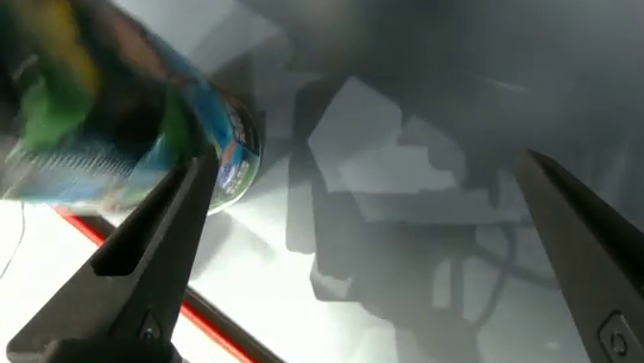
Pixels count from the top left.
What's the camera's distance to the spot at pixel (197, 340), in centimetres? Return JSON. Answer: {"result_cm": 21.7}
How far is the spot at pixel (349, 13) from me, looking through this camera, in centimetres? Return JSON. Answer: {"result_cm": 23.6}
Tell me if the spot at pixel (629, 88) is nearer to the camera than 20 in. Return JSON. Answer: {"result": true}
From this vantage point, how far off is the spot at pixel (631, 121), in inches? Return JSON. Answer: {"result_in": 8.8}
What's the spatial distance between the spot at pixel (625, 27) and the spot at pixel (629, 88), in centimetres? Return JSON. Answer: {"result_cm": 4.0}
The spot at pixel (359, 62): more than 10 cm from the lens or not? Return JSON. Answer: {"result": true}
